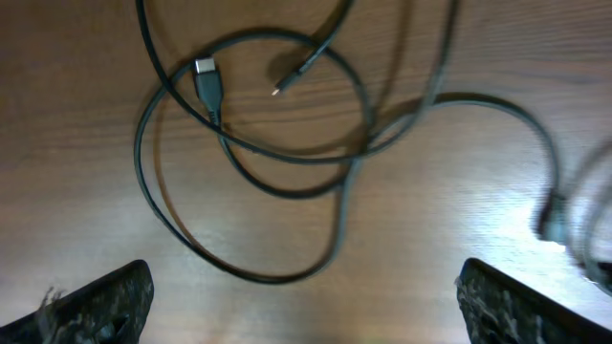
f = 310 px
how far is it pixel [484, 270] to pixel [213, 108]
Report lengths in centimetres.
approximately 22.4 centimetres
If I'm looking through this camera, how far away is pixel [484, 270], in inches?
approximately 3.3 inches
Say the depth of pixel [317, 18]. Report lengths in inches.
approximately 8.7 inches
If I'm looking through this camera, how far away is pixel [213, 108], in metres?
approximately 0.254 metres
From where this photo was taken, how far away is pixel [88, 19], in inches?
approximately 10.4 inches
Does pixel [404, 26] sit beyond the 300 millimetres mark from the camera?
no
